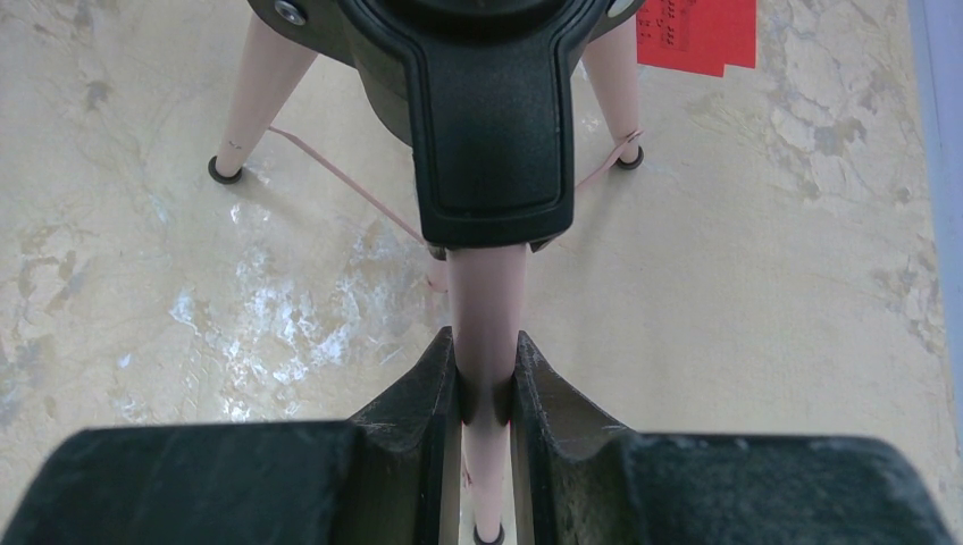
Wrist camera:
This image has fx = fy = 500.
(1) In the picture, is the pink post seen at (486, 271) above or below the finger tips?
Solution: Above
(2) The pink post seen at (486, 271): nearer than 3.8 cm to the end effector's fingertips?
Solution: No
